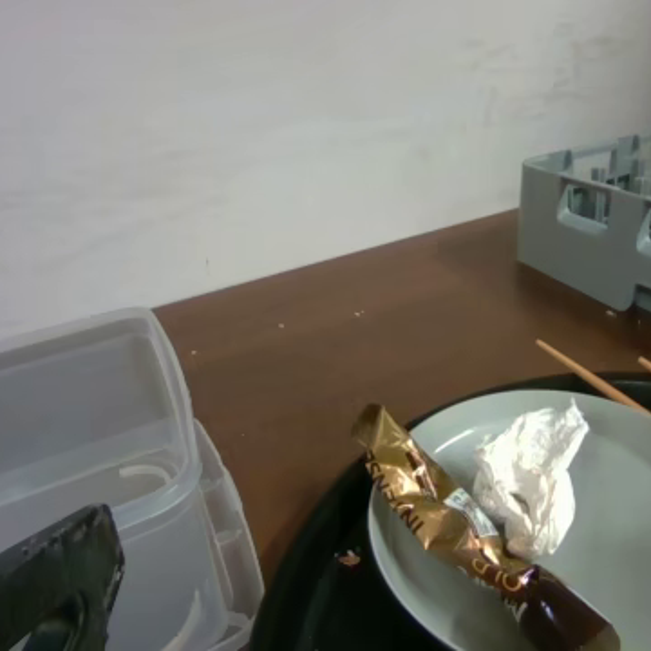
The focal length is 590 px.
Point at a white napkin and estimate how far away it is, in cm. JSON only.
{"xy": [523, 487], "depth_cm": 29.0}
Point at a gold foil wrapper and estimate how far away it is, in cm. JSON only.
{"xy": [563, 624], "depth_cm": 22.5}
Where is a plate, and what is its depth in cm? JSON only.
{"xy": [644, 472], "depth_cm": 33.7}
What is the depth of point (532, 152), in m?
0.76
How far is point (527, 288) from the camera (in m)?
0.57
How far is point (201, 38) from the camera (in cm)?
53.1
